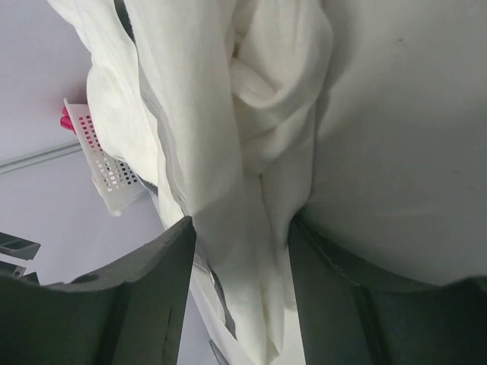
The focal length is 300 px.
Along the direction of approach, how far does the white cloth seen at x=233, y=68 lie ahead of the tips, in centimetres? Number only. 0.8
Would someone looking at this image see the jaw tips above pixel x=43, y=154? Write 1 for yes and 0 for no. 0
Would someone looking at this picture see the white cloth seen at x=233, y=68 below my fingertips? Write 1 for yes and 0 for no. 0
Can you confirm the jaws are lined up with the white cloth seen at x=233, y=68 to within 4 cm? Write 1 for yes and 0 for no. 0
